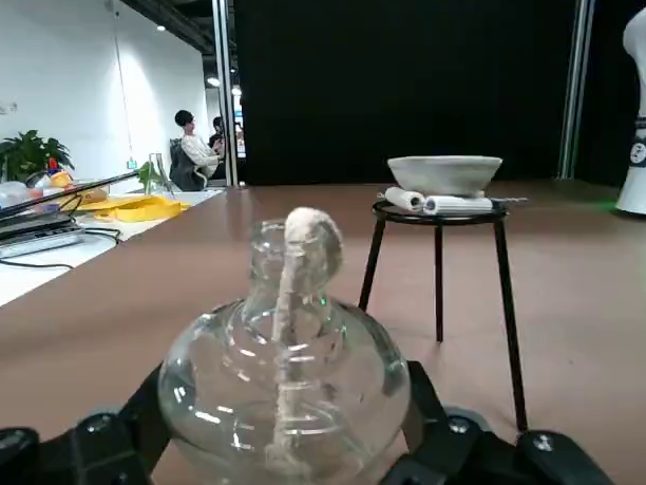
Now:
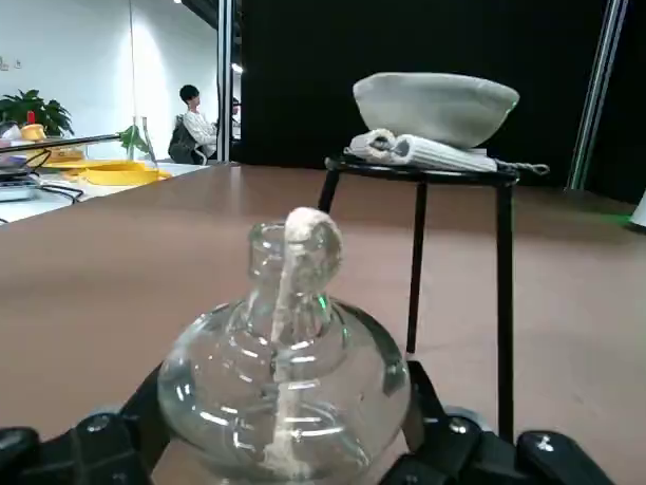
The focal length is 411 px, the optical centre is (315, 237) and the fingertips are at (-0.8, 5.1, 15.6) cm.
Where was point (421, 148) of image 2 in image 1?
[442, 204]
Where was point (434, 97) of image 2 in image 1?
[447, 170]
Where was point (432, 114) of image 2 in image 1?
[447, 180]
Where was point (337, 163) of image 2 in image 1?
[382, 214]
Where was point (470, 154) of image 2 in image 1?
[473, 199]
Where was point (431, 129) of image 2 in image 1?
[447, 189]
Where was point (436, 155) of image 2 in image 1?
[452, 206]
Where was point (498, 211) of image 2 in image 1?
[497, 240]
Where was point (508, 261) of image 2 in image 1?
[507, 281]
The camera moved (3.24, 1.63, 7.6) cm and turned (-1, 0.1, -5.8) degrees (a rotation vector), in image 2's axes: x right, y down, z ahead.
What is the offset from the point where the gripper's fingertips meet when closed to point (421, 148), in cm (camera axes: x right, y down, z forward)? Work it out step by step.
Same point in image 1: (442, 204)
Lens distortion: small
Corrected for the turn = (442, 204) rotated by (1, -0.1, 5.8) degrees = (444, 210)
Shift in y = 210 − 148 = 62 px
Pixels from centre = 210 − 237 = -27 px
Depth = (focal length × move down − pixels from centre × move ahead) ÷ shift = (411 × 1.63 − (-27) × 7.6) ÷ 62 = (669.93 − (-205.2)) ÷ 62 = 875.13 ÷ 62 = 14.1 cm
Right of the camera = (x − centre x) × depth ÷ focal length = (421 − 315) × 14.1 ÷ 411 = 3.6 cm
Down from the camera = (y − centre y) × depth ÷ focal length = (148 − 237) × 14.1 ÷ 411 = -3.1 cm
From the fingertips = (right, down, depth) − fingertips = (3.6, -3.1, 14.1) − (-0.8, 5.1, 15.6) = (4.4, -8.2, -1.5) cm
Between the fingers? no
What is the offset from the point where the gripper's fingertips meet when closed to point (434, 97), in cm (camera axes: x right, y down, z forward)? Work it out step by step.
Same point in image 1: (447, 170)
Lens distortion: small
Corrected for the turn = (447, 170) rotated by (1, -0.1, 5.8) degrees = (453, 176)
Shift in y = 176 − 97 = 79 px
Pixels from centre = 176 − 237 = -61 px
Depth = (focal length × move down − pixels from centre × move ahead) ÷ shift = (411 × 1.63 − (-61) × 7.6) ÷ 79 = (669.93 − (-463.6)) ÷ 79 = 1133.53 ÷ 79 = 14.3 cm
Right of the camera = (x − centre x) × depth ÷ focal length = (434 − 315) × 14.3 ÷ 411 = 4.1 cm
Down from the camera = (y − centre y) × depth ÷ focal length = (97 − 237) × 14.3 ÷ 411 = -4.9 cm
From the fingertips = (right, down, depth) − fingertips = (4.1, -4.9, 14.3) − (-0.8, 5.1, 15.6) = (4.9, -10.0, -1.3) cm
Between the fingers? no
